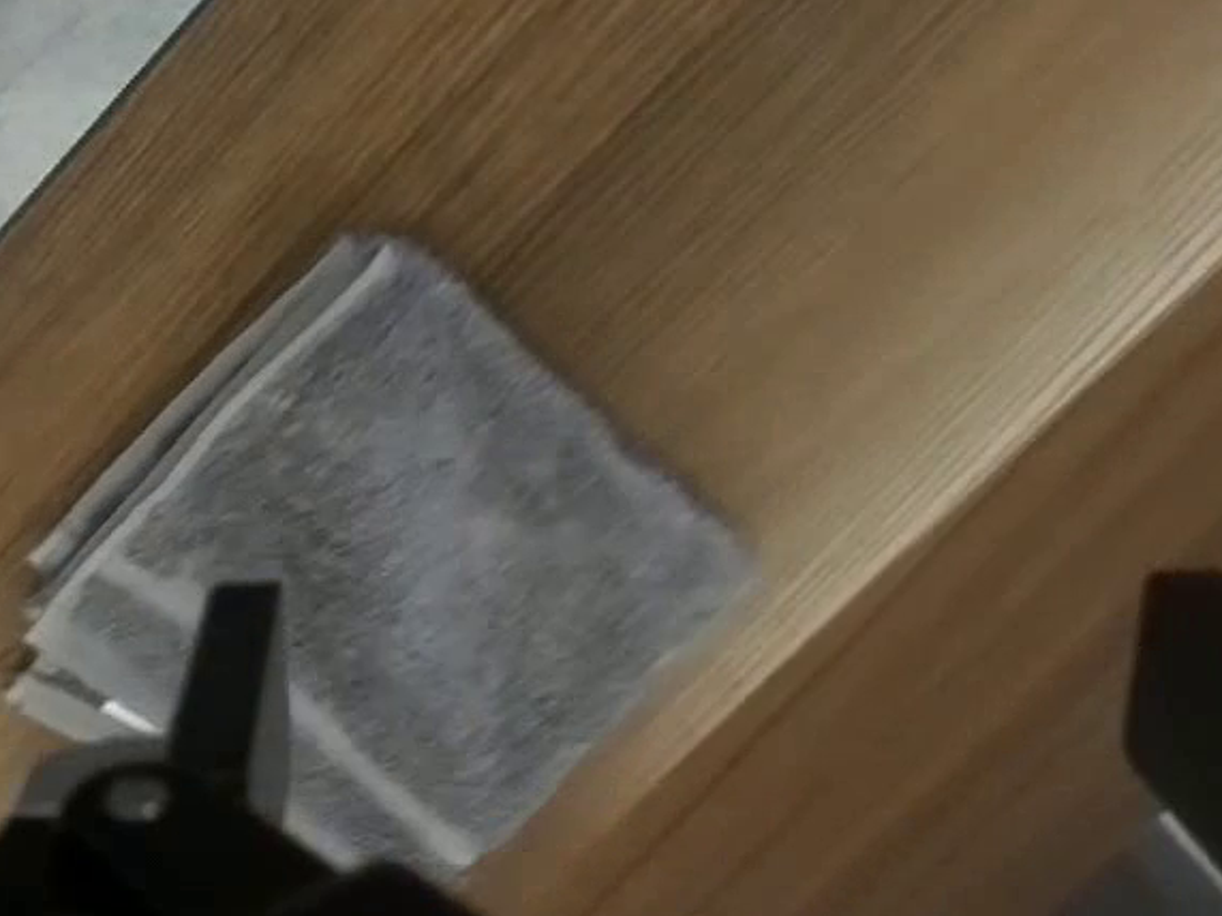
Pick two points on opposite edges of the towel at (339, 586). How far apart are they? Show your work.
Actual size ≈ 17.3 cm
Endpoints: (159, 417), (554, 788)
Size in pixels = sqrt((554 - 159)^2 + (788 - 417)^2) = 542 px
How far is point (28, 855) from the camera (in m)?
0.11
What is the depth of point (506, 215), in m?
0.45
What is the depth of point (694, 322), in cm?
47.1
